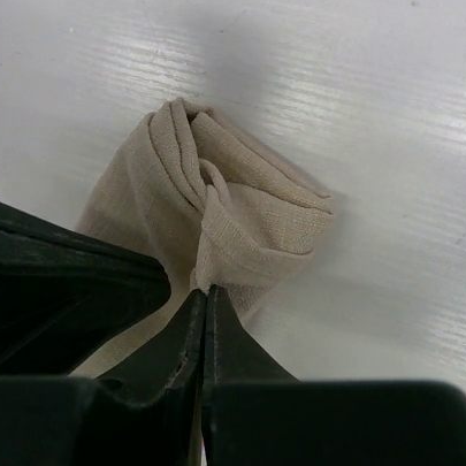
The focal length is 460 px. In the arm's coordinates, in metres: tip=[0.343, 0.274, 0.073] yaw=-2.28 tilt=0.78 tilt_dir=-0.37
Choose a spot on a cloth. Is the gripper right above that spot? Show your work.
Cloth: at (193, 196)
Going straight down, the gripper lands at: (247, 270)
Error right in the image ≈ -0.008 m
Error up in the image ≈ 0.034 m
Image right, in the arm's axes = (cos(yaw), sin(yaw)) = (cos(-2.28), sin(-2.28)) = (-0.651, -0.759)
Image up, in the arm's axes = (-sin(yaw), cos(yaw)) = (0.759, -0.651)
Move = error right × image right + error up × image up = -0.008 × (-0.651, -0.759) + 0.034 × (0.759, -0.651) = (0.031, -0.016) m
Target = tip + move = (0.343, 0.274) + (0.031, -0.016) = (0.374, 0.258) m
Length of the move = √(0.031² + (-0.016)²) = 0.035 m
Lined up (within 0.02 m)? 0.035 ≥ 0.02, so no
